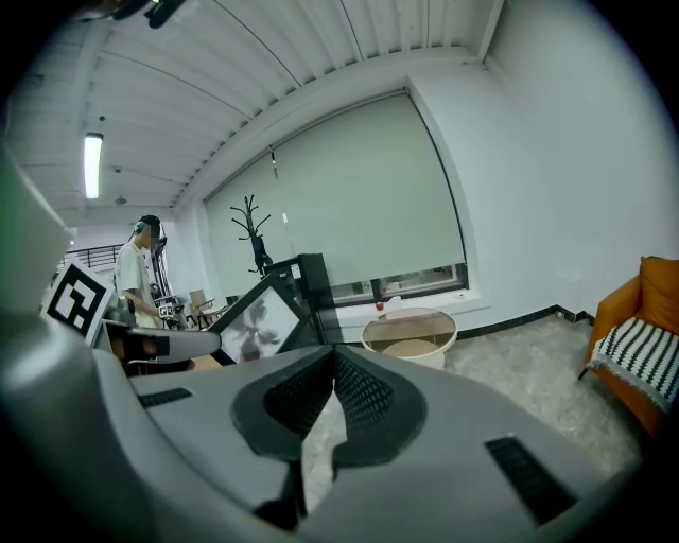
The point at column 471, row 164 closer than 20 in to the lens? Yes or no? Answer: No
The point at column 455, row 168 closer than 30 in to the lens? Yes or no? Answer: No
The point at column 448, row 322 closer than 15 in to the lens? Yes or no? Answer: No
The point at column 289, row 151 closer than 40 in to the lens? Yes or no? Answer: No
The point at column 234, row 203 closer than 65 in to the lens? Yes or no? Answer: No
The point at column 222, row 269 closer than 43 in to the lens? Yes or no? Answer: No
